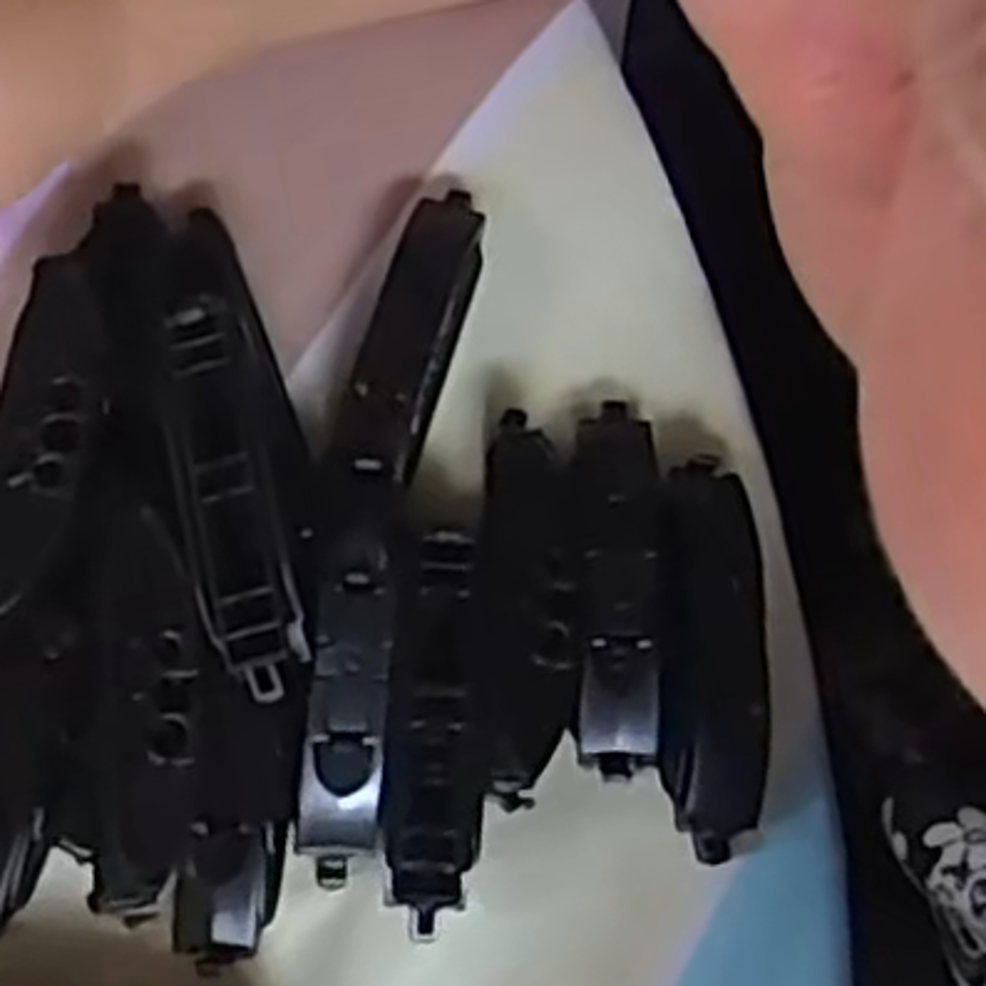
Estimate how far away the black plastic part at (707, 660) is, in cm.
30.7
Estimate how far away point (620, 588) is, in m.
0.31
